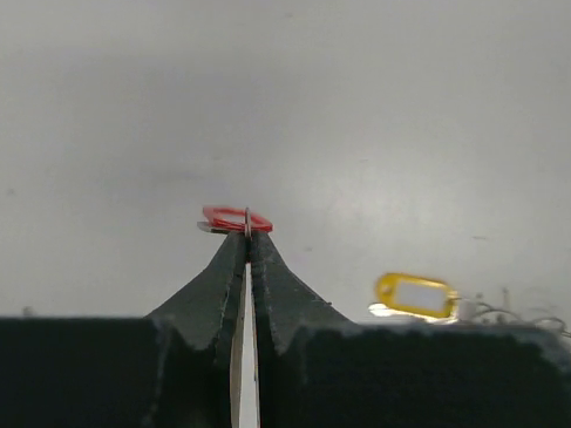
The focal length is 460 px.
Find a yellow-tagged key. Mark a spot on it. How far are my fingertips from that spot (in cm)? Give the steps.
Where the fingertips would meet: pixel (251, 239), depth ~ 14.9 cm
Yellow-tagged key: pixel (406, 293), depth ~ 28.4 cm
Ahead = object depth - fingertip depth = 28.4 - 14.9 = 13.5 cm
Right of the fingertips ~ 9.6 cm
Down from the fingertips ~ 5.0 cm
Distance = sqrt(ahead**2 + right**2 + down**2) = sqrt(13.5**2 + 9.6**2 + 5.0**2) = 17.3 cm
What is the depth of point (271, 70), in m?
0.282
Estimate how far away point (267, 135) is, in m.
0.284
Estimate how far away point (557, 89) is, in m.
0.276
